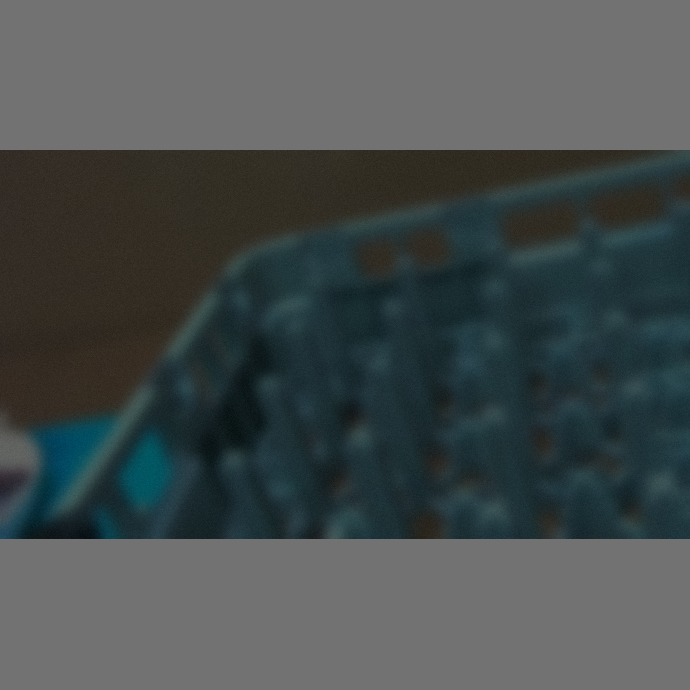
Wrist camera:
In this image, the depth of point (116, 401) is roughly 615 mm.
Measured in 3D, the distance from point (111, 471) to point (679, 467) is 241 mm.
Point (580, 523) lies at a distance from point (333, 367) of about 212 mm.
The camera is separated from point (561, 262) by 469 mm.
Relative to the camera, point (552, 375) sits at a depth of 417 mm.
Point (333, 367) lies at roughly 501 mm from the camera.
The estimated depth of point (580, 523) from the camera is 331 mm.
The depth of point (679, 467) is 328 mm.
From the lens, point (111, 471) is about 334 mm away.
